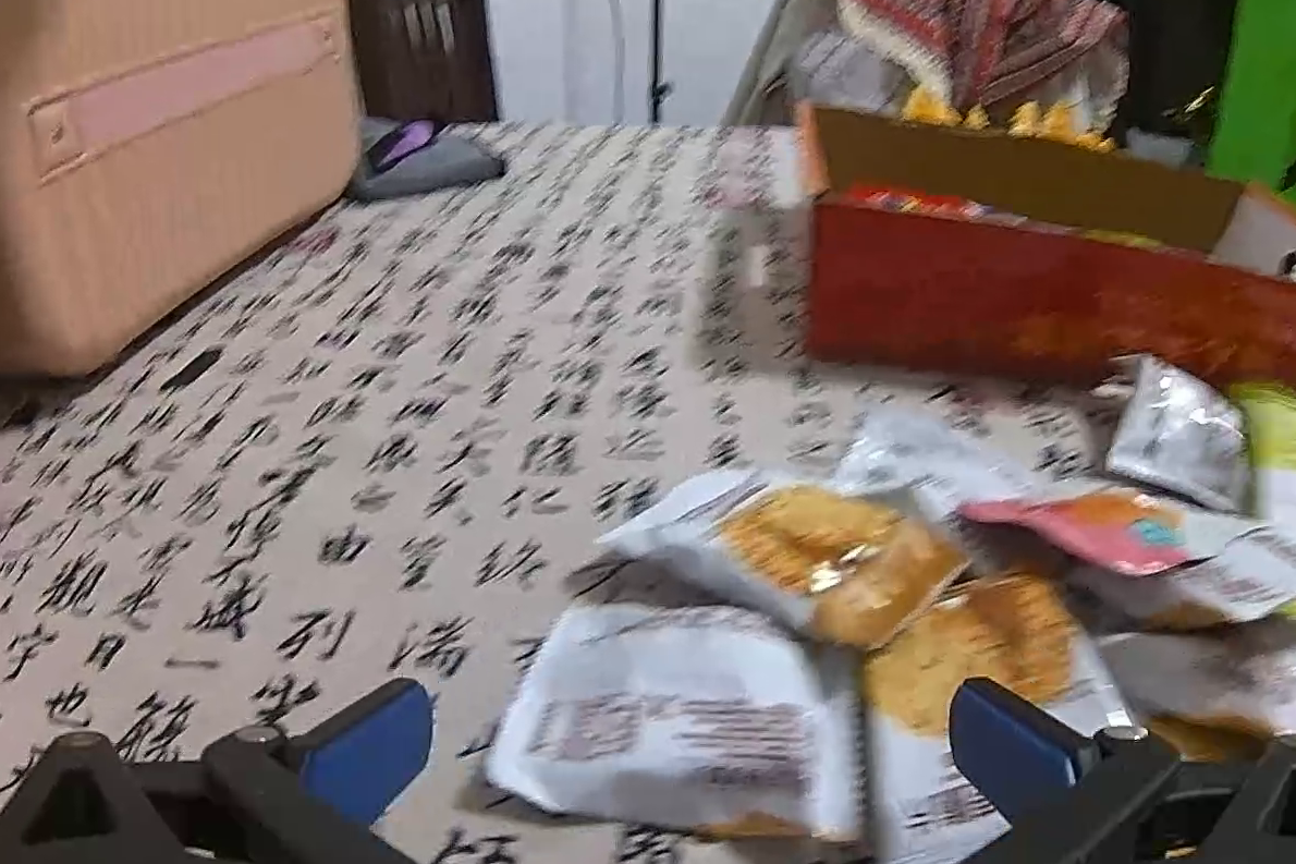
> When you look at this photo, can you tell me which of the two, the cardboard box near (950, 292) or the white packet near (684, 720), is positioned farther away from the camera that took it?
cardboard box
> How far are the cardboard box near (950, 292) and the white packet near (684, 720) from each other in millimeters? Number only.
213
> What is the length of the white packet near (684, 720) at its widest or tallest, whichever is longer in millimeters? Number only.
80
